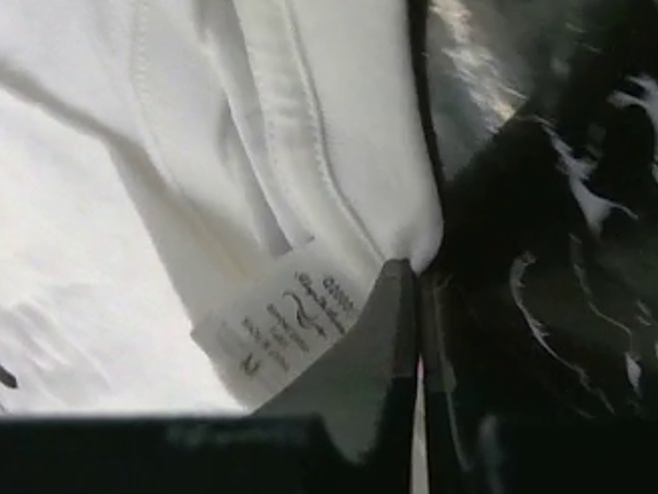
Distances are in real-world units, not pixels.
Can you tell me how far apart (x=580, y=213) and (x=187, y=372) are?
16.1 centimetres

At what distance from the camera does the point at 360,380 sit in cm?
9.0

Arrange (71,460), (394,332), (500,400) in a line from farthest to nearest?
(394,332)
(500,400)
(71,460)

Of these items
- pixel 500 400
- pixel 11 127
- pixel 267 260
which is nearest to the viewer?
pixel 500 400

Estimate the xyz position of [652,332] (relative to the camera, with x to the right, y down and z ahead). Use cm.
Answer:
(5.3, 1.4, 12.5)

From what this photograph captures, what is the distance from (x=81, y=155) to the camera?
0.617ft

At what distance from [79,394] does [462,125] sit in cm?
25.4

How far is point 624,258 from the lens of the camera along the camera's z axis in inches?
4.63

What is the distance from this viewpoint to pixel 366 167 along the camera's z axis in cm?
13.4

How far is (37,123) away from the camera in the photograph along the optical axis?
0.190m

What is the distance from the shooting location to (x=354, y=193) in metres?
0.140

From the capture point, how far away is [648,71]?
93 mm

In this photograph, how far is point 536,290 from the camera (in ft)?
0.445

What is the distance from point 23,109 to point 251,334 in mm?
84

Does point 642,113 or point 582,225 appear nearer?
point 642,113

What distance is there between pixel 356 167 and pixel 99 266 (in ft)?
0.382

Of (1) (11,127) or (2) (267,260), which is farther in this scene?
(1) (11,127)

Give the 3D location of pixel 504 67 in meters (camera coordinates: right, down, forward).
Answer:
(0.025, -0.025, 0.106)

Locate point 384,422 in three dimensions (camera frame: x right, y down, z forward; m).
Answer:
(0.006, 0.017, 0.077)

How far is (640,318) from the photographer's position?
0.124 m

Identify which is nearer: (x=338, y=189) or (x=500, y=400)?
(x=500, y=400)

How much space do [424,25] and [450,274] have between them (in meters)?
0.053

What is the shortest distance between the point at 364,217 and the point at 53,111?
84 mm
